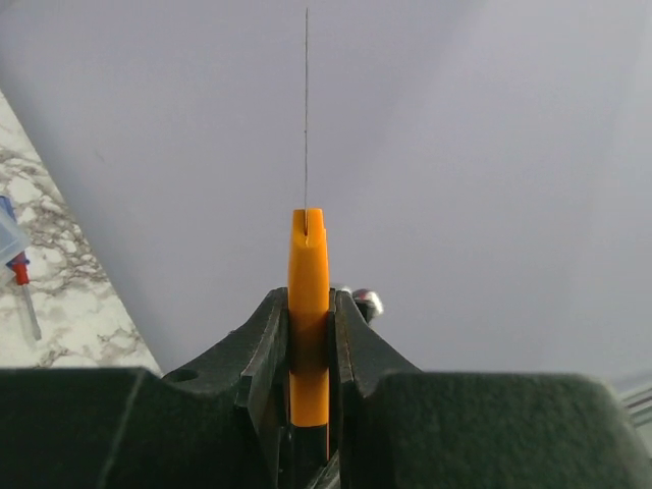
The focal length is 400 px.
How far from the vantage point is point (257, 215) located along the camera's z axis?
66.8 centimetres

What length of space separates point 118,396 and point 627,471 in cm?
3.9

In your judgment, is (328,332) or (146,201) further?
(146,201)

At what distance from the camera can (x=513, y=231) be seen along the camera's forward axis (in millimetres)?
660

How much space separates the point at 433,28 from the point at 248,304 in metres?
0.536

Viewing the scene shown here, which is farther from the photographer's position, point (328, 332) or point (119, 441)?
point (328, 332)

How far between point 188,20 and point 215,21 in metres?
0.042

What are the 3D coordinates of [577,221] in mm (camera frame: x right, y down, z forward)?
(409, -46, 653)

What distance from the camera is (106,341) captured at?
585 mm

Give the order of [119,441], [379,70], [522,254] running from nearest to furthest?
1. [119,441]
2. [379,70]
3. [522,254]

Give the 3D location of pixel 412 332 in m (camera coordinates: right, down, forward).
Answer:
(0.144, 0.145, 0.697)

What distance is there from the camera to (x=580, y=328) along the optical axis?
0.687 m

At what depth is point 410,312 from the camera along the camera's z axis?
2.265ft

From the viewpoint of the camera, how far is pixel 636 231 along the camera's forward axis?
65.3 cm

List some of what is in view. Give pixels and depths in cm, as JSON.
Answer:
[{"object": "knife", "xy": [308, 260], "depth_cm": 11.5}]

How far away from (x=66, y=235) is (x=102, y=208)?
81mm

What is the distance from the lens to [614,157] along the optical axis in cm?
63.3

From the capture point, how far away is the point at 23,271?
19.03 inches
